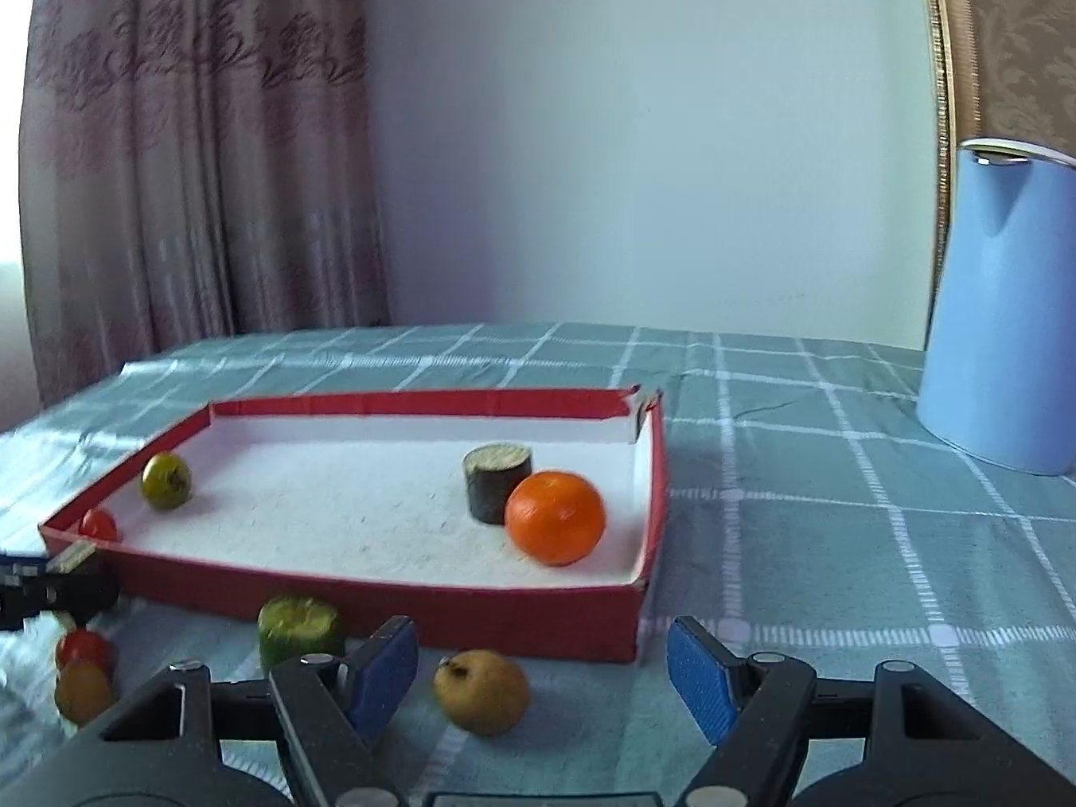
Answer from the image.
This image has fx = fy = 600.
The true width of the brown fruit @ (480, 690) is 3.0 cm.
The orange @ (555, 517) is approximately 4.2 cm in width.
